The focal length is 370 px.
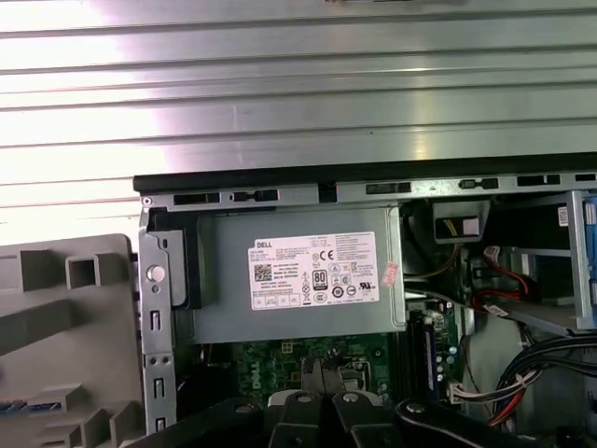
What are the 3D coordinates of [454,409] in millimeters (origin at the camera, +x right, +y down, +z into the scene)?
(154, 176, 358)

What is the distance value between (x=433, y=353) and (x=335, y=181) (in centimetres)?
22.2

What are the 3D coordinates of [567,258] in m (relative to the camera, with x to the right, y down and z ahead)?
(0.200, 0.021, 0.270)

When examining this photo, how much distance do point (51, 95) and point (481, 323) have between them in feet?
1.665

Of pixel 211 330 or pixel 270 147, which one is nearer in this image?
pixel 211 330

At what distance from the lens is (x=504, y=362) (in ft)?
1.260

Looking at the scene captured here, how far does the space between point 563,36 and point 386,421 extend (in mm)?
470

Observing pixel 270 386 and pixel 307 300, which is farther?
pixel 270 386

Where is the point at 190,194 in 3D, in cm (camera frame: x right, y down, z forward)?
(-6.2, -2.0, 21.5)

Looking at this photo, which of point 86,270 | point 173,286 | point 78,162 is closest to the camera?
point 173,286

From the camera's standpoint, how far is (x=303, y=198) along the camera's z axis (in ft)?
0.709

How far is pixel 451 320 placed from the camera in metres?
0.369

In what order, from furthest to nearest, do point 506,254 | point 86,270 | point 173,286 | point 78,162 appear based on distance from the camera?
1. point 78,162
2. point 86,270
3. point 506,254
4. point 173,286

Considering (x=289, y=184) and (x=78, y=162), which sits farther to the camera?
(x=78, y=162)

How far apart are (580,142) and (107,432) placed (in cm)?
56.2

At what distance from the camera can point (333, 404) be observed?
4.53 inches

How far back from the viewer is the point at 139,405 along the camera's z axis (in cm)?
36.8

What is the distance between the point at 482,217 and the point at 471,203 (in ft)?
0.039

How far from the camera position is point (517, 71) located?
0.389 m

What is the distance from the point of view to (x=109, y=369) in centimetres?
36.7

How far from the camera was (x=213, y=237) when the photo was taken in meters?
0.223

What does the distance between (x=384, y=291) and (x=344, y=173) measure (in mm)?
76

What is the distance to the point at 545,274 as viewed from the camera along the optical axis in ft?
0.969
